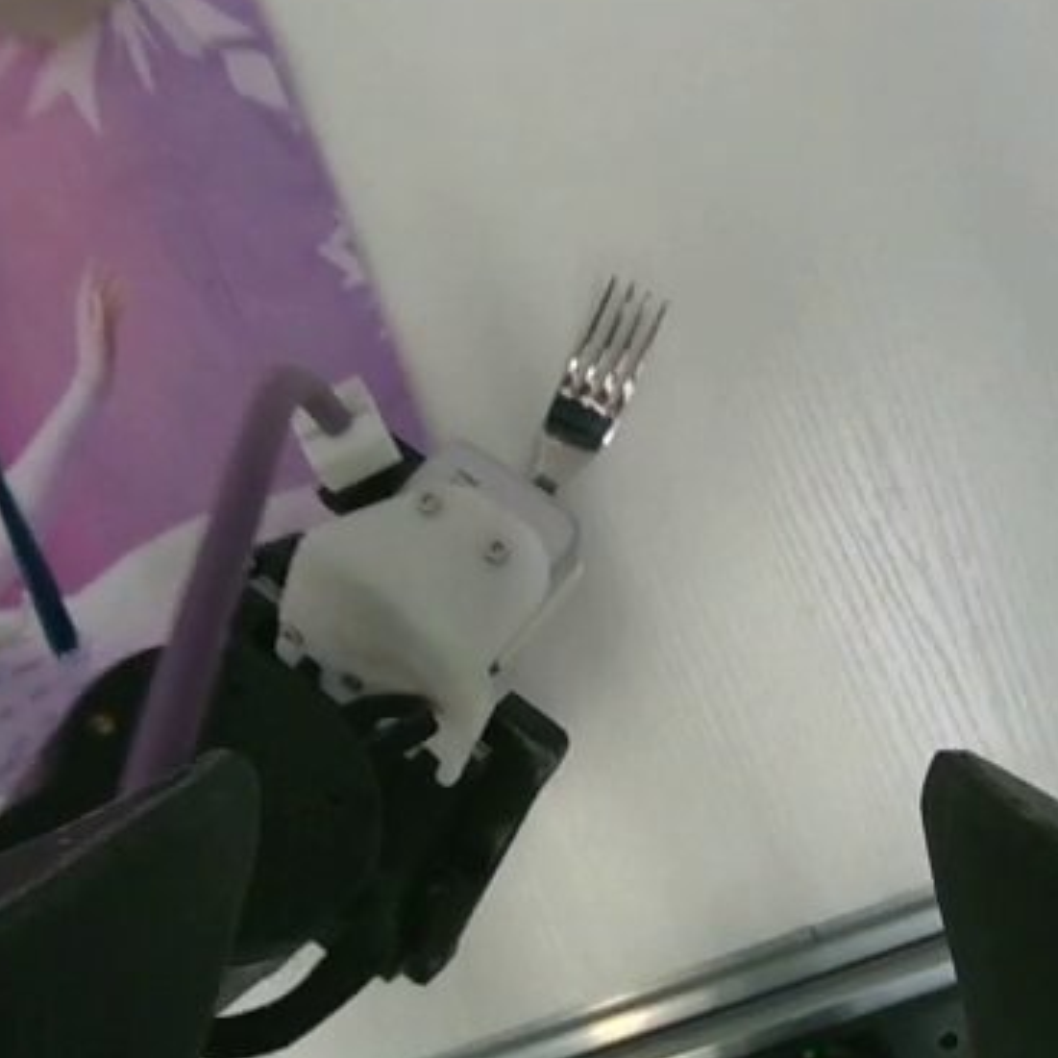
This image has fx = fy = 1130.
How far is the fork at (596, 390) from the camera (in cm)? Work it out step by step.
True size ≈ 2.6 cm
Opposite edges: (562, 373), (626, 405)
Apparent size = sqrt((626 - 562)^2 + (405 - 373)^2) = 72 px
Depth = focal length * true size / apparent size = 1130 * 2.6 / 72 = 40.8 cm
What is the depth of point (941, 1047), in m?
0.416
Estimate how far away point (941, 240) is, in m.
0.395
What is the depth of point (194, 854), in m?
0.128
